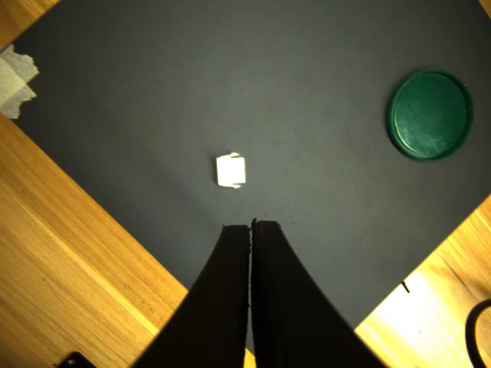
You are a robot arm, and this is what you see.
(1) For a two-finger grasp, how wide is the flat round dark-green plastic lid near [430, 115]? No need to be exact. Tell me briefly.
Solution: The flat round dark-green plastic lid near [430, 115] is approximately 7cm in width.
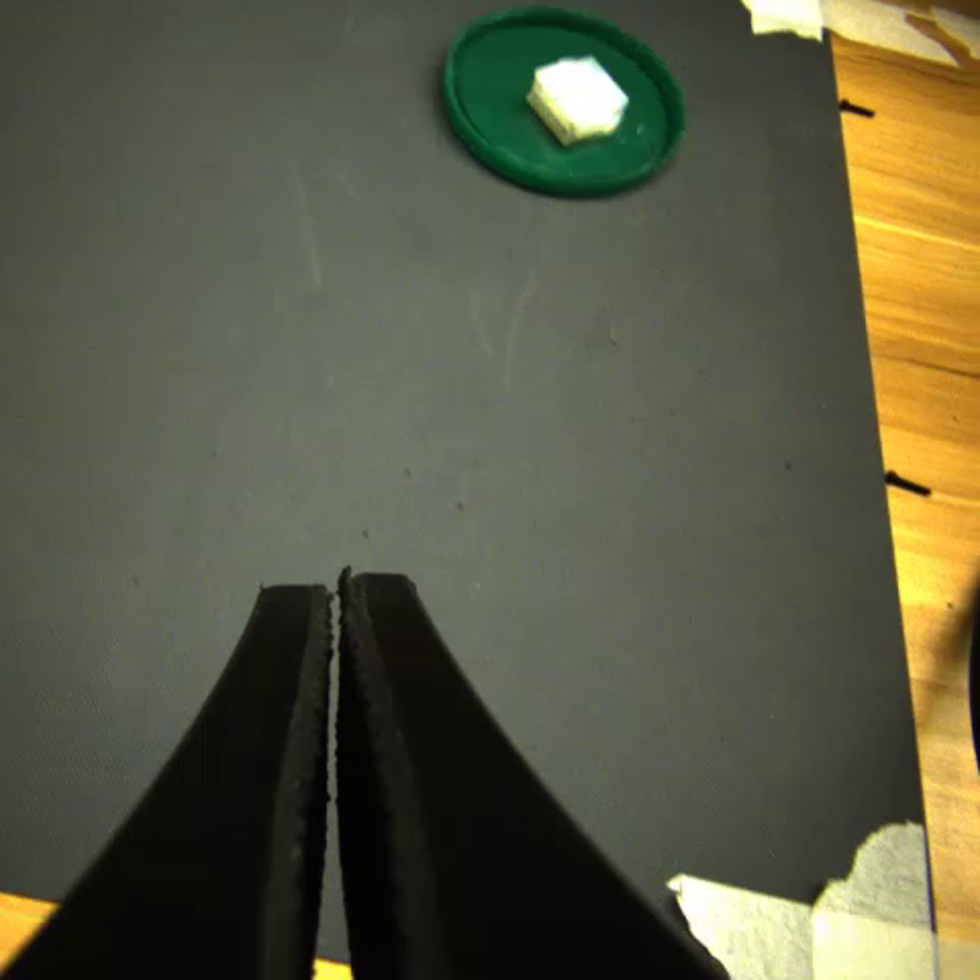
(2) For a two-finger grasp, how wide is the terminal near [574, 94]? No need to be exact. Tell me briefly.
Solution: The terminal near [574, 94] is approximately 3cm in width.
